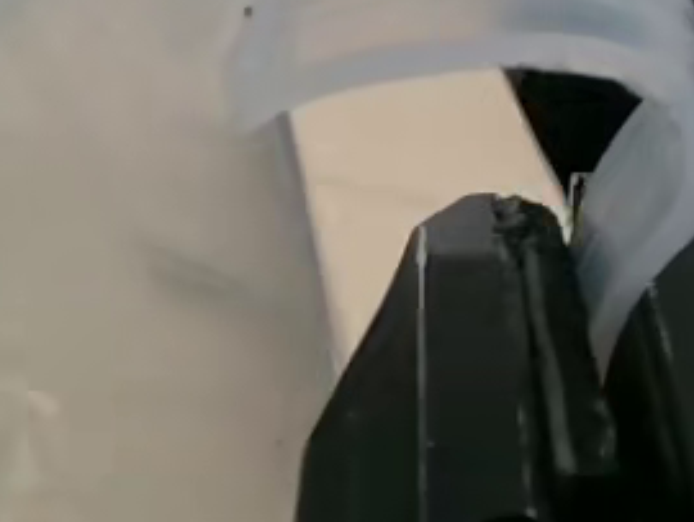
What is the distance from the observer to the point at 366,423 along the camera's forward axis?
6.1 centimetres

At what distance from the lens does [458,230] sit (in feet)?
0.24

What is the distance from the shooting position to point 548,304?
67 mm

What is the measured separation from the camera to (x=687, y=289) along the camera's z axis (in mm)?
65

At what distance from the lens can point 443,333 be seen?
64 millimetres
